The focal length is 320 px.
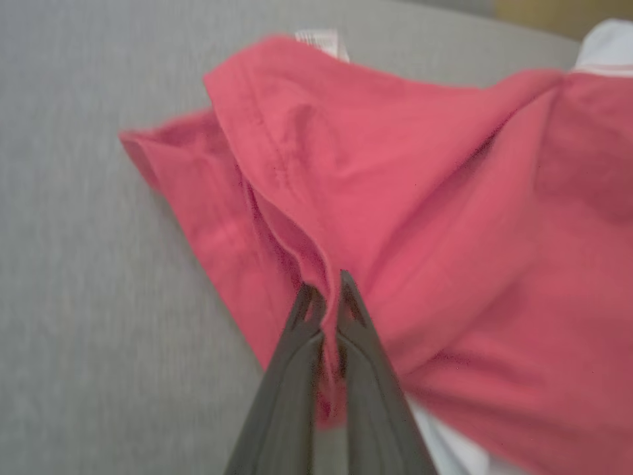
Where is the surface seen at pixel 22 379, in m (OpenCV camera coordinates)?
(-0.092, 0.044, 0.097)

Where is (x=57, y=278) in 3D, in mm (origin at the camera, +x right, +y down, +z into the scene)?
(-91, 14, 113)

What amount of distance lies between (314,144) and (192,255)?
71 millimetres

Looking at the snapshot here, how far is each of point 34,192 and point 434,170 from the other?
16.5 cm

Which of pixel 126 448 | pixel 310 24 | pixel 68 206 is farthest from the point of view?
pixel 310 24

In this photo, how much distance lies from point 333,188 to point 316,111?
0.135ft

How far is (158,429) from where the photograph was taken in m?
0.099

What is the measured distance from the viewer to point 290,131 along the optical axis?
5.40 inches

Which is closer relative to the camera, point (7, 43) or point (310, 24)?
point (7, 43)

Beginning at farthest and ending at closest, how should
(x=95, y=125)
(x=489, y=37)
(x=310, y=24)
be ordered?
(x=489, y=37) > (x=310, y=24) > (x=95, y=125)

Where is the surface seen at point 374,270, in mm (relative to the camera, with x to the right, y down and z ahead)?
(22, 13, 121)

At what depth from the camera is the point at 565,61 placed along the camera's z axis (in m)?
0.316

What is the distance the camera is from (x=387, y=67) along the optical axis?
0.731 feet

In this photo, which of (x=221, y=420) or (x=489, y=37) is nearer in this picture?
(x=221, y=420)

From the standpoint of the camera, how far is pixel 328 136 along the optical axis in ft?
0.499

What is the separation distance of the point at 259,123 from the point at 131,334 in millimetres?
93

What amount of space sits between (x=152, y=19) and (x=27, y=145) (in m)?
0.117

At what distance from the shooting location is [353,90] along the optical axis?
17.3 centimetres

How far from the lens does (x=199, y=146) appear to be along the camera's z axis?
0.142m

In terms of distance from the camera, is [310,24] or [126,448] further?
[310,24]

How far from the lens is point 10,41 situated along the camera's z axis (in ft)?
0.553

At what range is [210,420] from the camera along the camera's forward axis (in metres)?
0.103

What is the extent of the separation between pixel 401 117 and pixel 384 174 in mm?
44
